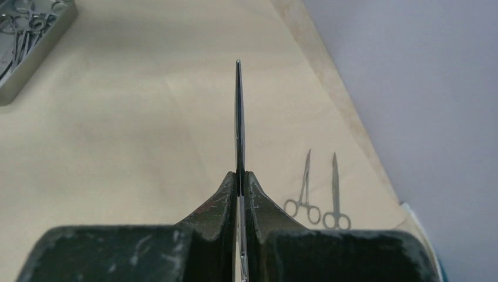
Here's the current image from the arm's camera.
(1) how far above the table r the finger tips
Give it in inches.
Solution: approx. 8.7 inches
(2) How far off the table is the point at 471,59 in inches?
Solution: approx. 8.1 inches
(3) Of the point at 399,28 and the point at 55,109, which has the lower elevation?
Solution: the point at 55,109
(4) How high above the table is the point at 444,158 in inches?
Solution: approx. 4.2 inches
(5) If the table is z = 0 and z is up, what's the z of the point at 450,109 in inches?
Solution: approx. 5.9 inches
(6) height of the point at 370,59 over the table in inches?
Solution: approx. 3.0 inches
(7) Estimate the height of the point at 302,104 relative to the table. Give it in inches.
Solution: approx. 0.0 inches
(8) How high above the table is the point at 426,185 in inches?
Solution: approx. 2.2 inches
